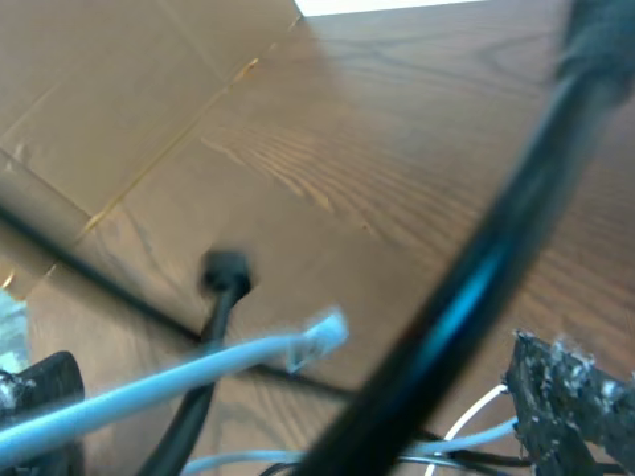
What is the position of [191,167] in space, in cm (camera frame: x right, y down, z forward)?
(-21.8, -12.2, 72.3)

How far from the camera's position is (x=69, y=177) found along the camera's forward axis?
0.756 metres

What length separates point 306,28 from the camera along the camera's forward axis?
831mm

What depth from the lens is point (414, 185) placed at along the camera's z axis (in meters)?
0.423

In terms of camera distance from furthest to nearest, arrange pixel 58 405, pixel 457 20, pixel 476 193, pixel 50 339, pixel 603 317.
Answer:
1. pixel 50 339
2. pixel 457 20
3. pixel 476 193
4. pixel 603 317
5. pixel 58 405

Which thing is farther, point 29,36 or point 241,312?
point 29,36

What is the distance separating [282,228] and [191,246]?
15.5cm

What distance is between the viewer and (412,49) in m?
0.578

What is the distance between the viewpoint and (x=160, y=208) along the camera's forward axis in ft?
2.273

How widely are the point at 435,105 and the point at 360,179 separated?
4.62 inches

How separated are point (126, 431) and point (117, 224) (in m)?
0.430

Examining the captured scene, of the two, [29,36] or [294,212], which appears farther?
[29,36]

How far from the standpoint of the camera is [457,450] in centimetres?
26.8

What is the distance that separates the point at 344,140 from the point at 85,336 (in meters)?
0.445

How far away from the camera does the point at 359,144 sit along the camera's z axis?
1.676 ft

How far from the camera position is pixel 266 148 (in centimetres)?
62.2

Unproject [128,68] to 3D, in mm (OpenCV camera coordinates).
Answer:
(-340, -307, 744)

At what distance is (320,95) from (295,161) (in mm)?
135

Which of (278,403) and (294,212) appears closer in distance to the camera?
(278,403)

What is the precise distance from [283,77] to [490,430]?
0.643 meters

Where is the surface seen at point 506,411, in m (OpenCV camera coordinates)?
(0.113, 0.105, 0.267)

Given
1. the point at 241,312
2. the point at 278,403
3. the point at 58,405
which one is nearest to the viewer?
the point at 58,405

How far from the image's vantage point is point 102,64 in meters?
0.718
